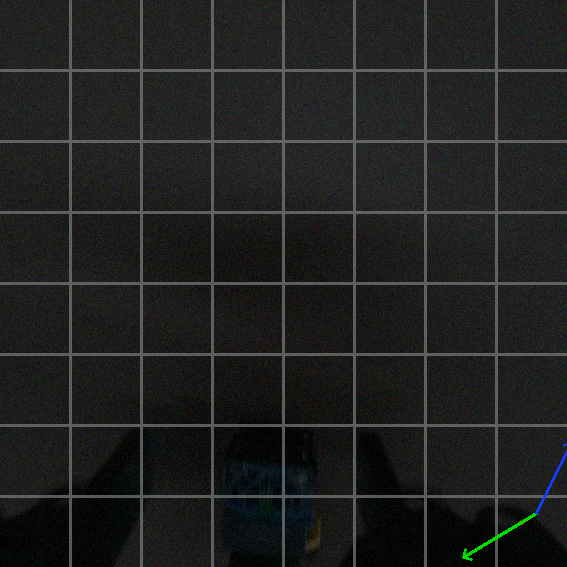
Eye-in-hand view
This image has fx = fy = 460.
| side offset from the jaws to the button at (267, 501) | right by 0.003 m |
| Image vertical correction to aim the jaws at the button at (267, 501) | down |
